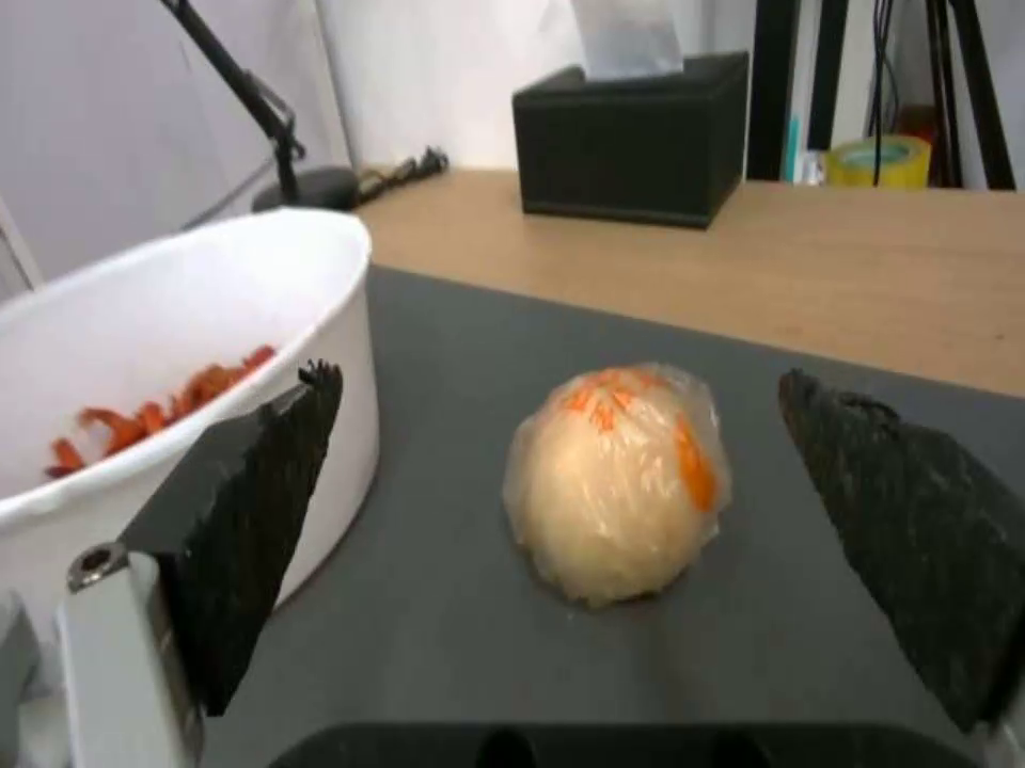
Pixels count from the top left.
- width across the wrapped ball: 98mm
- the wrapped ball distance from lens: 198mm
